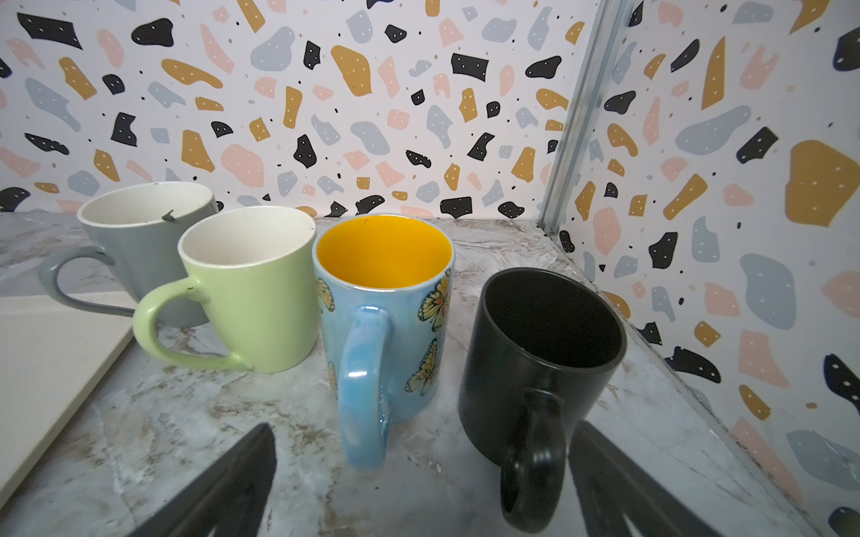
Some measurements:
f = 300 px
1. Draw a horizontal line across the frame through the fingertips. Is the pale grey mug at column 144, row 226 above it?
Yep
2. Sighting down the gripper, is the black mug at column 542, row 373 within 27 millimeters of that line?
Nope
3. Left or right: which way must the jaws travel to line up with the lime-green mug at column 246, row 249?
Left
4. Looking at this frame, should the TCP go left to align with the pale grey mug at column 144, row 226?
Yep
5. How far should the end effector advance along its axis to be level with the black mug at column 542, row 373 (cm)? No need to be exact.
Approximately 5 centimeters
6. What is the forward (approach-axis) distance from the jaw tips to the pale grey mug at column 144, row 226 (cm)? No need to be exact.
Approximately 13 centimeters
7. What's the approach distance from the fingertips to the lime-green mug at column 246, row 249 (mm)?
Approximately 146 millimeters
